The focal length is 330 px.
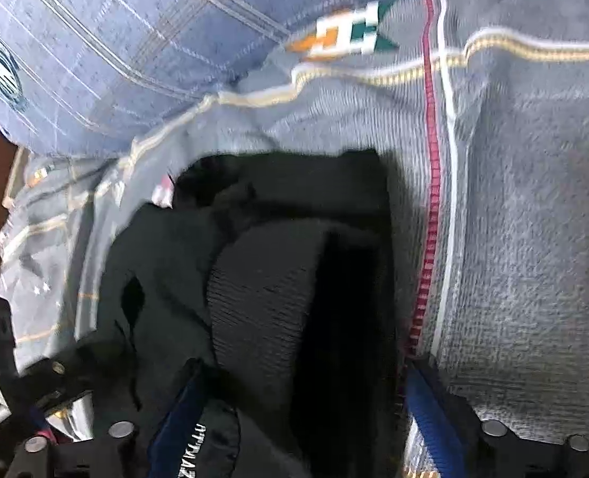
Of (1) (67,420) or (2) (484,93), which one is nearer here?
(2) (484,93)

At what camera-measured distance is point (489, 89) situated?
0.116 meters

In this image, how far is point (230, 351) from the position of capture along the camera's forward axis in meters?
0.109

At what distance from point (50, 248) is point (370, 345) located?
23.26 inches

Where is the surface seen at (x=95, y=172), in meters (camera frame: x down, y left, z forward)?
(-0.131, 0.362, 0.507)

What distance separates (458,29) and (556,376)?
0.189m

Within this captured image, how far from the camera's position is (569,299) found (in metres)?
0.083

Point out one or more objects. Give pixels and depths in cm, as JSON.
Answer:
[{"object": "black fabric pants", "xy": [275, 336], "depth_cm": 10.1}]

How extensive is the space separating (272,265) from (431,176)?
7.7 centimetres

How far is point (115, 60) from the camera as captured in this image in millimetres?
296

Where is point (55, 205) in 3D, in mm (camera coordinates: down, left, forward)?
(-76, 446, 488)

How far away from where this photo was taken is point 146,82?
32.9cm

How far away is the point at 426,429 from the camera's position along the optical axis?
77mm

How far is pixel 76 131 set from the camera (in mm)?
428

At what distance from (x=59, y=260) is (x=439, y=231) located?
581 mm

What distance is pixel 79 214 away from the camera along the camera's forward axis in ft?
1.567

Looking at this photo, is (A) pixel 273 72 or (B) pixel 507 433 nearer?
(B) pixel 507 433
